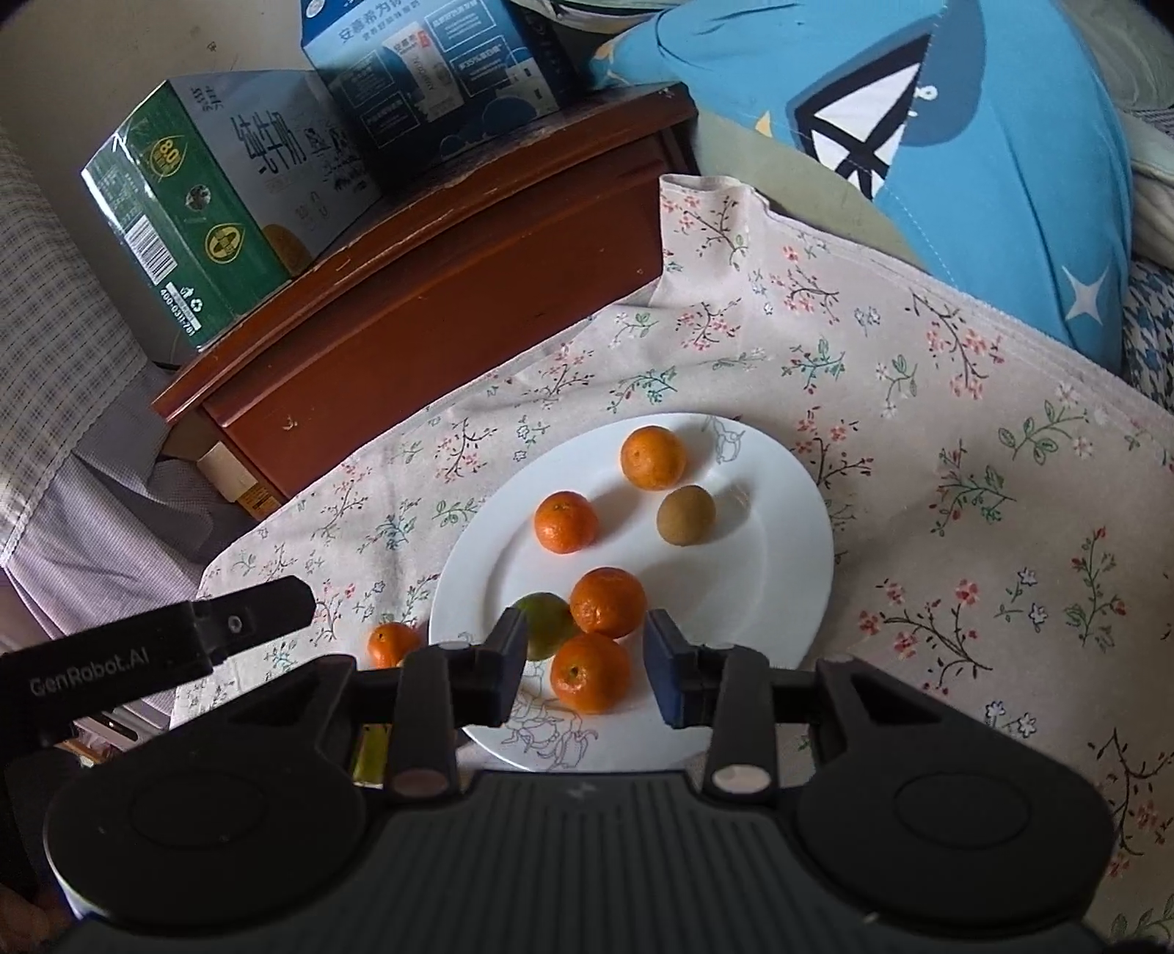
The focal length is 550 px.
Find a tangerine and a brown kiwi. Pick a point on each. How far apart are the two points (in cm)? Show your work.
Tangerine: pixel (591, 672), depth ≈ 20.6 cm
Brown kiwi: pixel (684, 516), depth ≈ 25.5 cm
Difference in the image plane ≈ 7.4 cm
Depth difference = 25.5 − 20.6 = 4.9 cm
Total distance = √(difference in the image plane² + depth difference²) = √(7.4² + 4.9²) = 8.9 cm
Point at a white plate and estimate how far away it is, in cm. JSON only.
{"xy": [778, 580], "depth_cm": 22.1}
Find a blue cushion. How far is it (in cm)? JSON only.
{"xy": [976, 155], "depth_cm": 12.3}
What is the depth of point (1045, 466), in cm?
16.3
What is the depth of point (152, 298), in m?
0.644
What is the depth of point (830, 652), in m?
0.196
